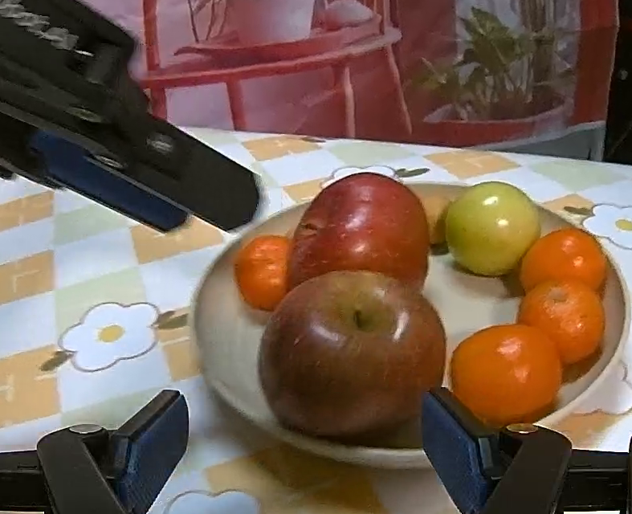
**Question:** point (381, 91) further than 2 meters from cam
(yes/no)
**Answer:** no

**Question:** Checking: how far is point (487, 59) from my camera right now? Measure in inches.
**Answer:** approximately 41.1 inches

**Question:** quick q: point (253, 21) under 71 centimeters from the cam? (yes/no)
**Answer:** no

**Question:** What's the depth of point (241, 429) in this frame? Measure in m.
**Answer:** approximately 0.235 meters

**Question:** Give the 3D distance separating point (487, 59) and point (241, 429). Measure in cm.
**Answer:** approximately 98.4 centimeters

